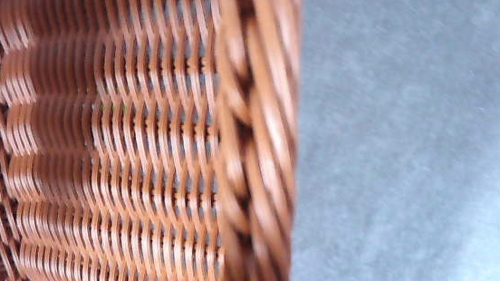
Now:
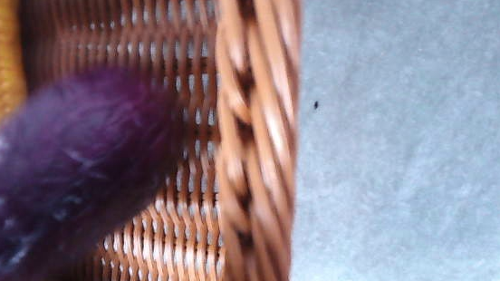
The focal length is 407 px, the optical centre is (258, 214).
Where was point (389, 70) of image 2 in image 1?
[347, 147]
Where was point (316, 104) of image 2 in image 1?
hidden
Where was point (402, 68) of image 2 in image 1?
[358, 146]
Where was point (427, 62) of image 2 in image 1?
[380, 141]
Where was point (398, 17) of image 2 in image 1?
[351, 102]
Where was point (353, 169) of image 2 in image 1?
[318, 235]
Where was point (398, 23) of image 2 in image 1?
[352, 107]
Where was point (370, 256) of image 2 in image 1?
out of view
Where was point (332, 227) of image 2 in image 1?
out of view
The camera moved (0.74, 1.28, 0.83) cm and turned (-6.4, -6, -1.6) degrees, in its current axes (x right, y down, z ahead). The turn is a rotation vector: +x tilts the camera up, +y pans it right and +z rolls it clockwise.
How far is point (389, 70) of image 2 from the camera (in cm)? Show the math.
Same point in image 1: (347, 147)
Lens distortion: small
With the camera's turn undone = (347, 147) rotated by (6.4, 6, 1.6) degrees = (398, 100)
Disparity in y = 100 - 70 = 30 px
Pixels from centre = 100 - 214 = -114 px
Depth = (focal length * move down - pixels from centre * move ahead) / disparity = (407 * 1.28 - (-114) * 0.83) / 30 = (520.96 - (-94.62)) / 30 = 615.58 / 30 = 20.5 cm
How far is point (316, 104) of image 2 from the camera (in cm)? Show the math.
Same point in image 1: hidden, so can't triangulate
Estimated depth ~ 22.6 cm
